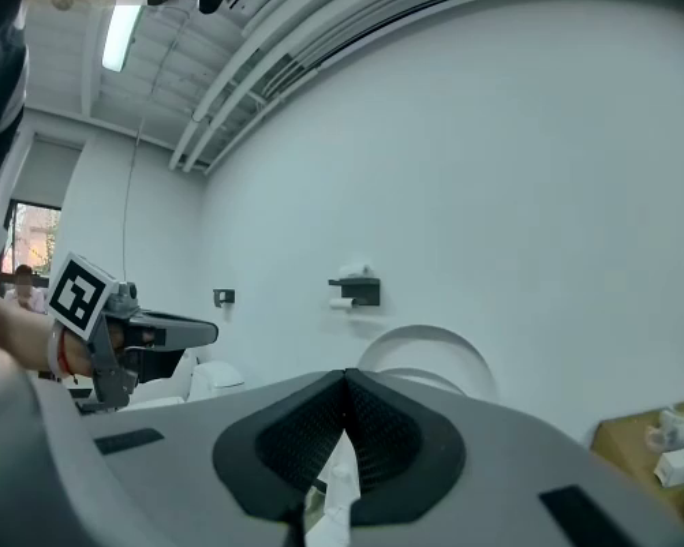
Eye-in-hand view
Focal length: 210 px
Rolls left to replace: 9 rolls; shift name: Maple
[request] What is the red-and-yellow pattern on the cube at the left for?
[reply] The pattern is black and white.
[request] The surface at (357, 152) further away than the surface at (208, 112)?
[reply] no
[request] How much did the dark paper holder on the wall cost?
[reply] I can't tell its price from the photo.
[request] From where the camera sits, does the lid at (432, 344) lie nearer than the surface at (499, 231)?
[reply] yes
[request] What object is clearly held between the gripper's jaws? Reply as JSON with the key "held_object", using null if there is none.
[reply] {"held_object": null}
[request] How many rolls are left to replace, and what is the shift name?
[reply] There are 9 rolls left to replace, and the shift name is Maple.
